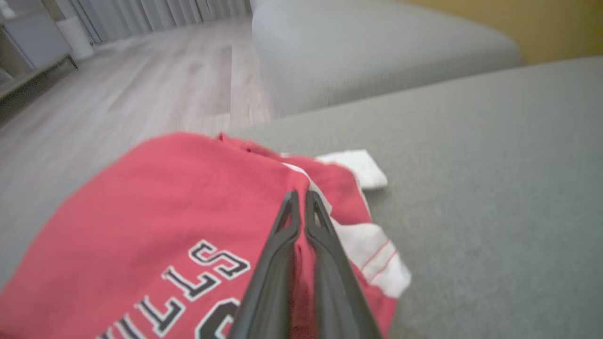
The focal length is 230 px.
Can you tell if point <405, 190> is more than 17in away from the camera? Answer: Nope
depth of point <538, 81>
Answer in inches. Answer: Somewhere near 11.8in.
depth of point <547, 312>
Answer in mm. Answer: Point <547, 312> sits about 119mm away.
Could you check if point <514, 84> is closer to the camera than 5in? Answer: Nope
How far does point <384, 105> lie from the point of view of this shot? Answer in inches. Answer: Point <384, 105> sits about 11.7in away.
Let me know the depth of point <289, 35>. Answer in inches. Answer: Depth: 27.4in.
